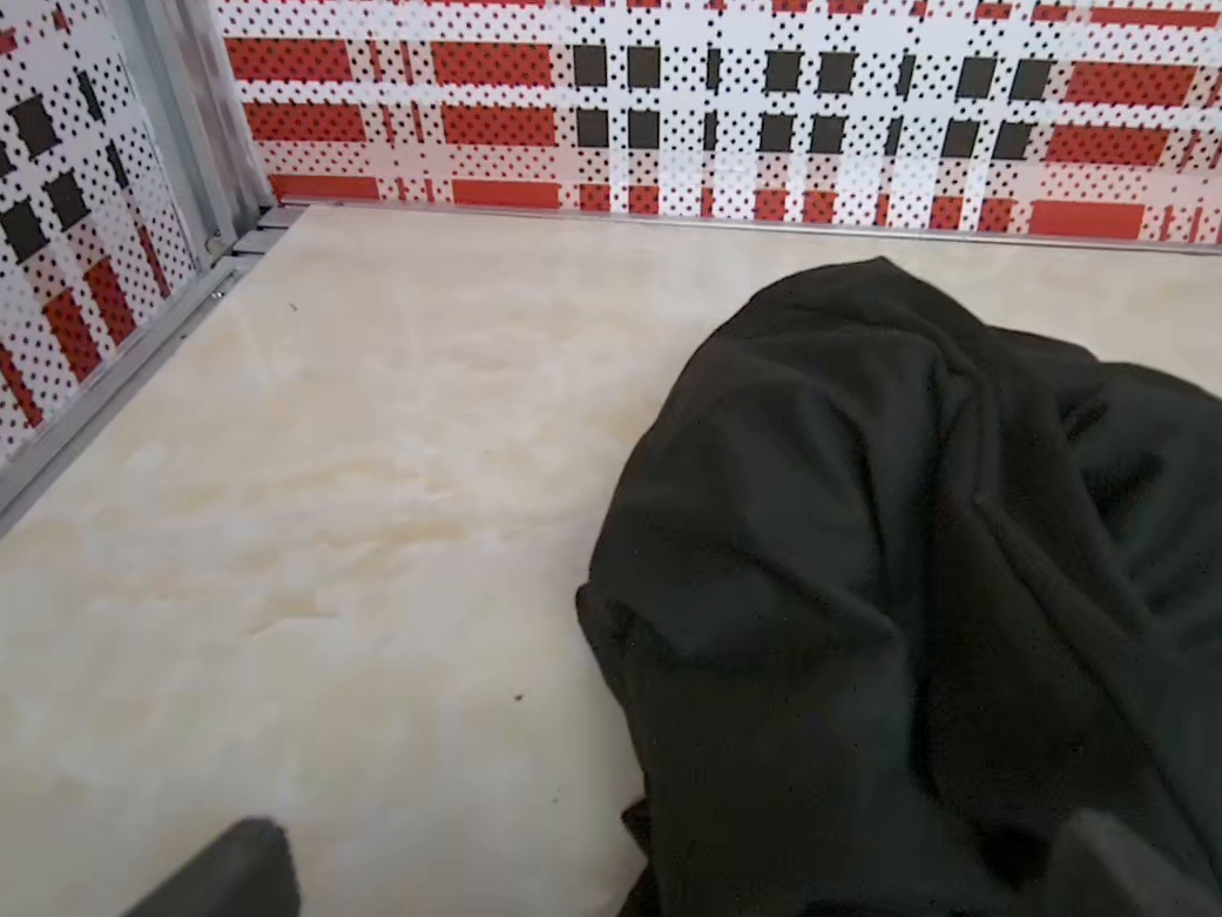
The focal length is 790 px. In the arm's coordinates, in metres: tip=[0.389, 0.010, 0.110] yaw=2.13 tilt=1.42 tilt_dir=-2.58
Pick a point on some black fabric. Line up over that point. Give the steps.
Black fabric: pixel (990, 629)
Spot straight below the gripper: below the picture
Gap right in the picture ≈ 0.061 m
Gap up in the picture ≈ 0.050 m
Picture right, in the arm's axes = (cos(yaw), sin(yaw)) = (cos(2.13), sin(2.13)) = (-0.531, 0.848)
Picture up, in the arm's axes = (-sin(yaw), cos(yaw)) = (-0.848, -0.531)
Move = gap right × picture right + gap up × picture up = 0.061 × (-0.531, 0.848) + 0.050 × (-0.848, -0.531) = (-0.075, 0.025) m
New position = tip + move = (0.389, 0.010) + (-0.075, 0.025) = (0.314, 0.035) m
Distance to move = √((-0.075)² + 0.025²) = 0.079 m
Lined up before the move (within 0.02 m)? 0.079 ≥ 0.02, so no
